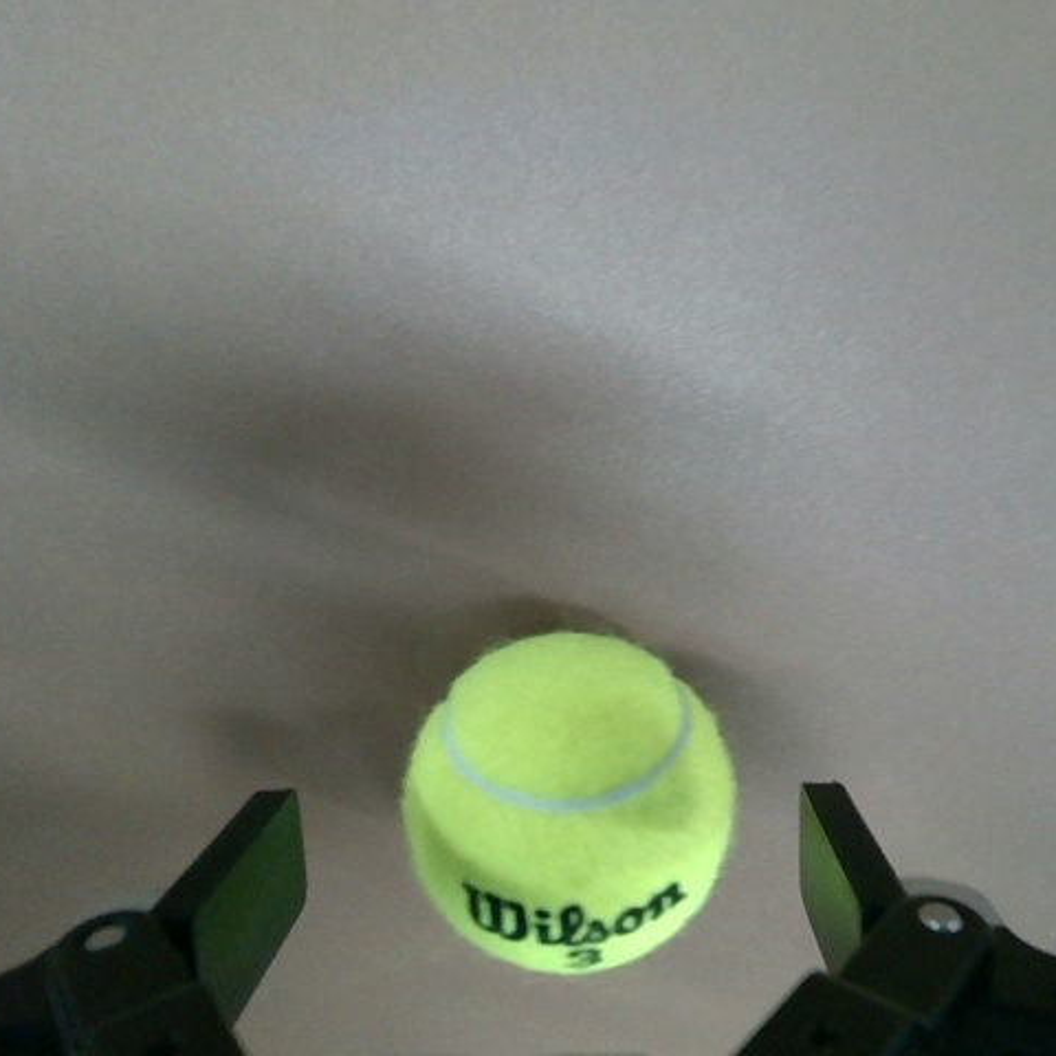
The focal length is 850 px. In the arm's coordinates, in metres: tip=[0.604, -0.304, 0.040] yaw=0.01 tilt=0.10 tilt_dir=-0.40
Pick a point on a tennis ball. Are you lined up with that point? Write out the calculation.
Tennis ball: at (568, 804)
Going straight down, the gripper lands at: (554, 841)
Gap right in the picture ≈ 0.003 m
Gap up in the picture ≈ 0.012 m
Picture right, in the arm's axes = (cos(yaw), sin(yaw)) = (cos(0.01), sin(0.01)) = (1.000, 0.010)
Picture up, in the arm's axes = (-sin(yaw), cos(yaw)) = (-0.010, 1.000)
Move = gap right × picture right + gap up × picture up = 0.003 × (1.000, 0.010) + 0.012 × (-0.010, 1.000) = (0.003, 0.012) m
New position = tip + move = (0.604, -0.304) + (0.003, 0.012) = (0.607, -0.292) m
Distance to move = √(0.003² + 0.012²) = 0.012 m
Lined up (within 0.02 m)? 0.012 < 0.02, so yes
